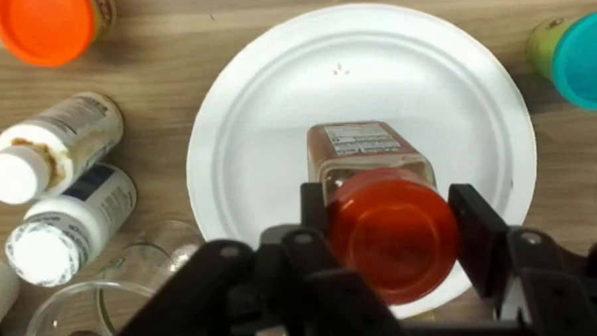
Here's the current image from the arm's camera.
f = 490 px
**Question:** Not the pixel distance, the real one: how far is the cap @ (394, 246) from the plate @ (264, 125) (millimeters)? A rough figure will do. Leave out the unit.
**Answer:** 179

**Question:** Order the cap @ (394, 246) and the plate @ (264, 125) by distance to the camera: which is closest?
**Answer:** cap

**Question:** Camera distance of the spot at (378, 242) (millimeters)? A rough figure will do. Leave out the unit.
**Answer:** 151

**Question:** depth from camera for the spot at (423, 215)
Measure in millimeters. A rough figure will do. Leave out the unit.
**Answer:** 150

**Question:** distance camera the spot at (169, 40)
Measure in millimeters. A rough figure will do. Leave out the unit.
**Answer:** 299

